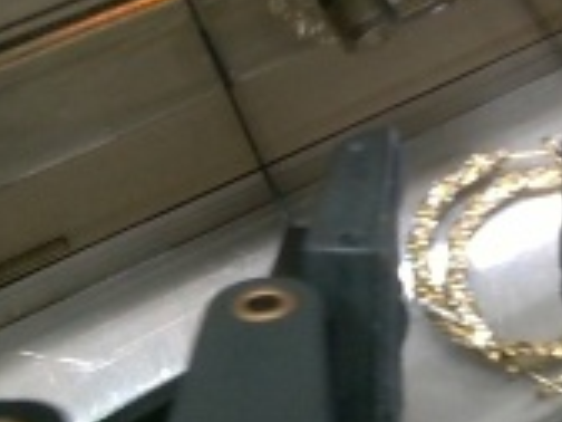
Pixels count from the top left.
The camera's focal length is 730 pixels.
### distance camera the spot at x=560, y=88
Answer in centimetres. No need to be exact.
16 cm

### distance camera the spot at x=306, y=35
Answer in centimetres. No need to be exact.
12 cm

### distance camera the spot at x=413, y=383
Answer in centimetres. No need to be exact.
14 cm

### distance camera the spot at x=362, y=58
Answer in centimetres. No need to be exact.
16 cm

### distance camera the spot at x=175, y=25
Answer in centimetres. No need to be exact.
11 cm

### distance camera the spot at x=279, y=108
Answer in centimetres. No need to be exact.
16 cm

